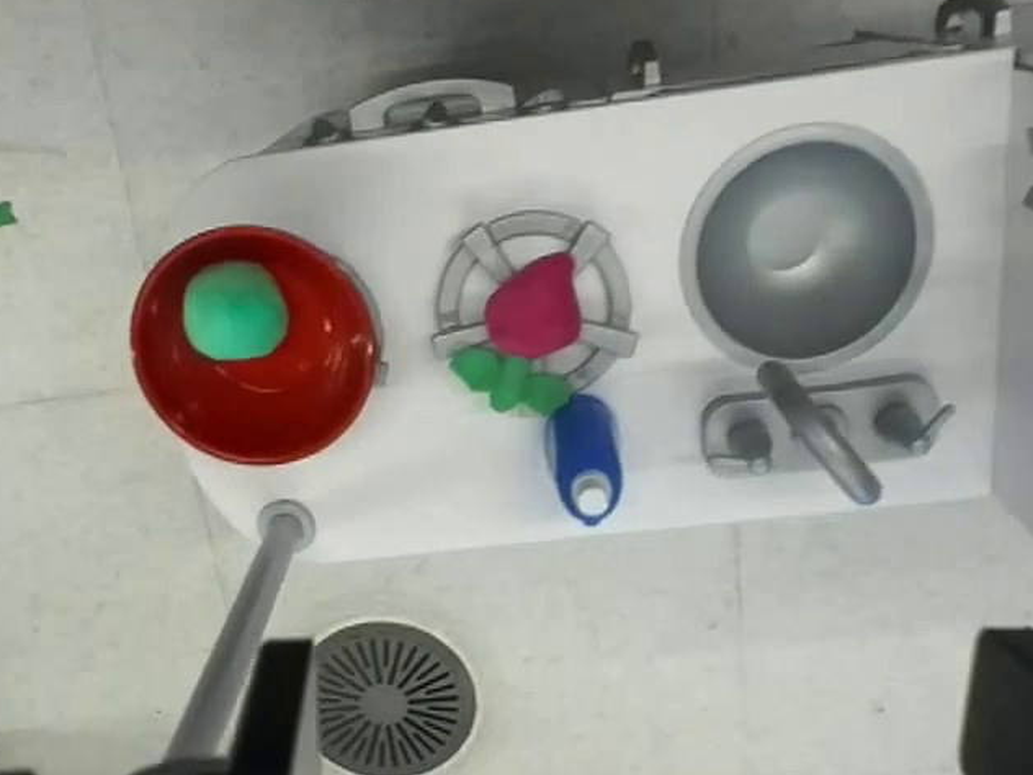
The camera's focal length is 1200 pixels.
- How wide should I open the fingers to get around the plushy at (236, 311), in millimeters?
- Approximately 66 mm
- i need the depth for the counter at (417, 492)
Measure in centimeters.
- Approximately 86.8 cm
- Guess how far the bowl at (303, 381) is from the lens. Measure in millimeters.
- Approximately 813 mm
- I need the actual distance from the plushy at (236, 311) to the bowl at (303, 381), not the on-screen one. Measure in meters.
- Approximately 0.082 m
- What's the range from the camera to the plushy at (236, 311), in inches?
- Approximately 29.4 in
